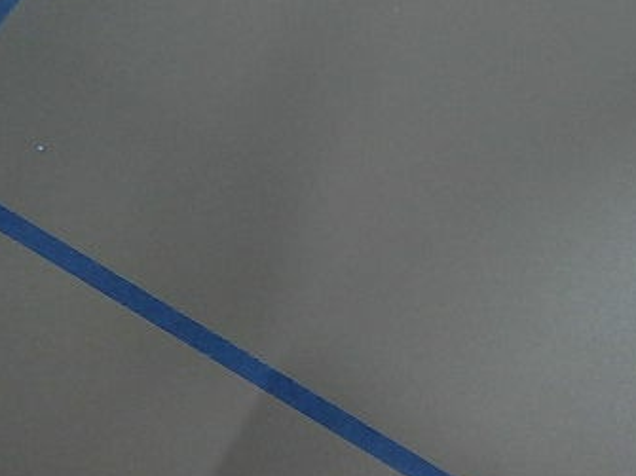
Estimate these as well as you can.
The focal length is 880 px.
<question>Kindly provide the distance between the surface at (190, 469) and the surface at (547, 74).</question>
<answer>25 cm.</answer>
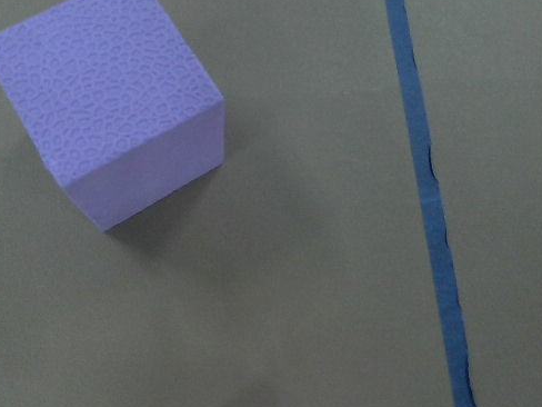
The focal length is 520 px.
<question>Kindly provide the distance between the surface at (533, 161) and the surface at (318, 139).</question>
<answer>10 cm.</answer>
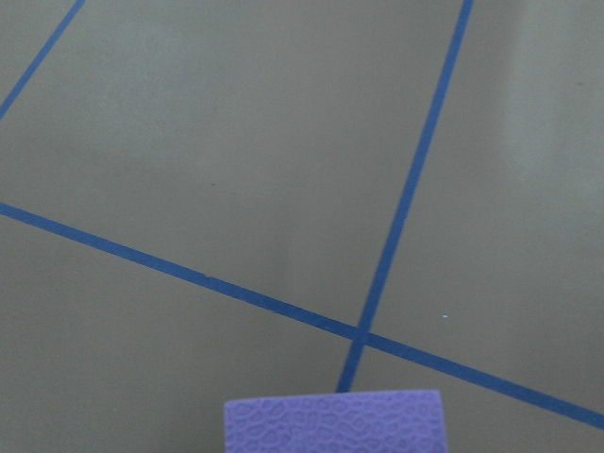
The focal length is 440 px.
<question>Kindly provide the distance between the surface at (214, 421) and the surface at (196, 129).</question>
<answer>25 cm.</answer>
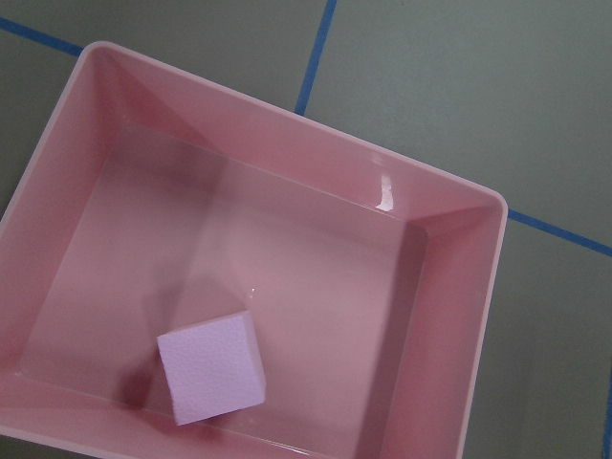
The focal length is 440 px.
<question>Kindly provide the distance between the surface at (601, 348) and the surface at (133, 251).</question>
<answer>47 cm.</answer>
